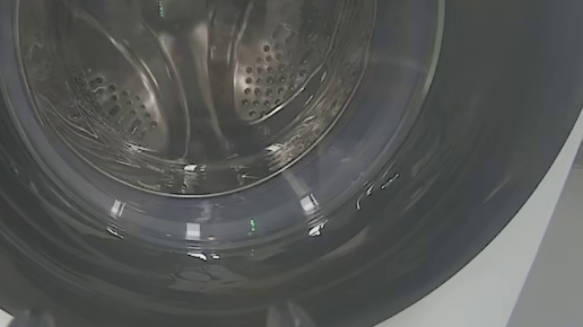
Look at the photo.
Which one is more in the foreground, the spot at pixel column 78, row 246 or the spot at pixel column 336, row 184? spot at pixel column 78, row 246
does the camera sit more than 940 millimeters from the spot at pixel column 388, row 76
Write 1 for yes and 0 for no. 0
How far away from the viewer does the spot at pixel column 442, row 230 sit, in millimeters? Roughly is fine. Digits only. 440
Checking: how far is the spot at pixel column 78, row 192 from my camera right now, in millimeters? Roughly is fine. Digits only. 398
How far from the camera would you say the spot at pixel column 184, row 6 is, in millimeters? Roughly is fine. Digits only. 409
Please determine how far apart the spot at pixel column 78, row 192 and the spot at pixel column 336, row 184 are. In millimeters, please. Roughly is fine. Digits only. 203
At what distance from the camera does the spot at pixel column 408, row 286 appear, in millimeters? Roughly is fine. Digits only. 452
How far is the spot at pixel column 442, row 230 to the spot at pixel column 78, row 246, in millimeters? Roughly is fine. Digits only. 267
